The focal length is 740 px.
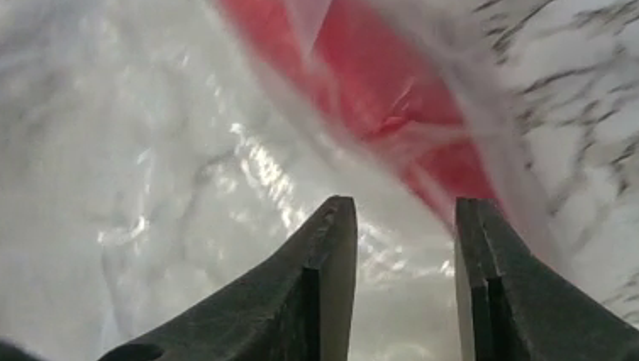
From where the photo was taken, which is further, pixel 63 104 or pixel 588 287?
pixel 63 104

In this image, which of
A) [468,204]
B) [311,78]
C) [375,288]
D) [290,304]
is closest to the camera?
[290,304]

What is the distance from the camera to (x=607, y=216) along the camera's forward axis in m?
0.20

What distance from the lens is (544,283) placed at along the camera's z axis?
95mm

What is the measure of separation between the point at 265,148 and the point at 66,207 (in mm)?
84

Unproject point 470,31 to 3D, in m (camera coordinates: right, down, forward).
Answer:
(0.040, -0.040, 0.190)

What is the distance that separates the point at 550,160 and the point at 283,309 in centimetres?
12.6

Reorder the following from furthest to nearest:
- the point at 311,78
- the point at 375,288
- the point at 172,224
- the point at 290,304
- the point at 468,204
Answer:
1. the point at 172,224
2. the point at 375,288
3. the point at 311,78
4. the point at 468,204
5. the point at 290,304

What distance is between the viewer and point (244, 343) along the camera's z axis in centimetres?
8.0

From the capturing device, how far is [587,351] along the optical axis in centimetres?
7.2

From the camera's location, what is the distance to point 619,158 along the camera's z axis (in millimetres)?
187

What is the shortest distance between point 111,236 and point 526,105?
0.504 ft

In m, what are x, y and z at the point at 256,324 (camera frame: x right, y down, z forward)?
(-0.007, 0.016, 0.087)

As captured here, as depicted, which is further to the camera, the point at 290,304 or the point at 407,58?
the point at 407,58

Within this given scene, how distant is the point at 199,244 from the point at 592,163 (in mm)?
133

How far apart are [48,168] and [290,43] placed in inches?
4.33

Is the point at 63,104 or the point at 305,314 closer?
the point at 305,314

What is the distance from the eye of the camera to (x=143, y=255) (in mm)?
269

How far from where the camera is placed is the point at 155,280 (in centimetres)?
27.1

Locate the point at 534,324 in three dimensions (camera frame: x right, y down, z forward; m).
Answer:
(0.024, 0.016, 0.081)

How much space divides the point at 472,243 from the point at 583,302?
0.03 meters

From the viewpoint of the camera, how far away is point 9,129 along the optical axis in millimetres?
269

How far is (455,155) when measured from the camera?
0.20m
